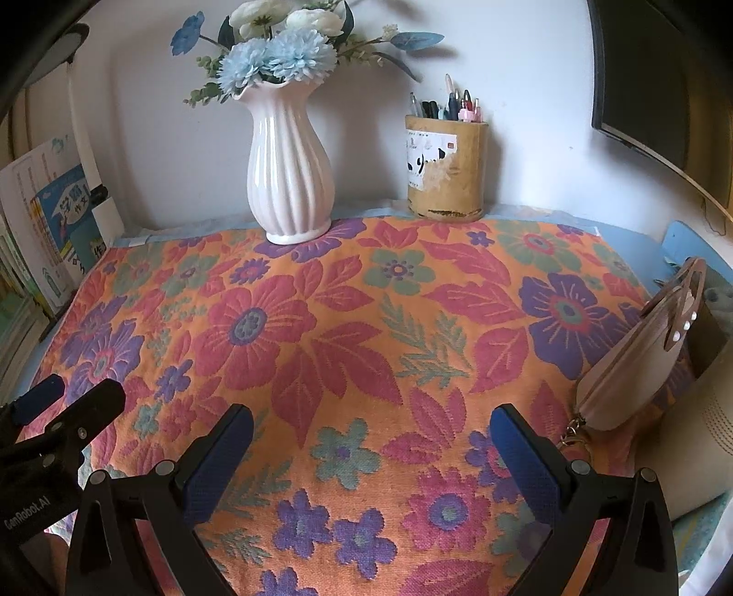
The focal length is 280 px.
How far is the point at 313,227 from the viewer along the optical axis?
275 millimetres

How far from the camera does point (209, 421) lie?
0.467 ft

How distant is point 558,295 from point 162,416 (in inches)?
12.49

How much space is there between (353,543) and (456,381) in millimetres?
104

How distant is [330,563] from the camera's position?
0.297 ft

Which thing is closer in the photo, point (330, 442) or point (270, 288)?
point (330, 442)

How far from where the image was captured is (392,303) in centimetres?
20.6

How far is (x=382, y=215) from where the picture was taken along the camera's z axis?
311 millimetres

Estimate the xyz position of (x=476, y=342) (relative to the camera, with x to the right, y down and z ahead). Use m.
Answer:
(0.069, 0.011, 0.176)

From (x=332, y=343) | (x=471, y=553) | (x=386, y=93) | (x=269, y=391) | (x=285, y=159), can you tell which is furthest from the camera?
(x=386, y=93)

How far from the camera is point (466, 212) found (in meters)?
0.288

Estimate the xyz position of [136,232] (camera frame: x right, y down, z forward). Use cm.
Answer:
(-40.1, -15.9, 34.3)

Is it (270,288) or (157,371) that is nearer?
(157,371)

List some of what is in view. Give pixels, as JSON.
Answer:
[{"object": "dark monitor", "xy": [642, 78]}, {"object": "beige soft purse", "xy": [642, 362]}]

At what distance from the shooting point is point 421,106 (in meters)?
0.251

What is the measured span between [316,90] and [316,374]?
1.094 feet

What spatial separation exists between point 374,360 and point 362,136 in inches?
11.57

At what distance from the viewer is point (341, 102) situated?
0.884 ft
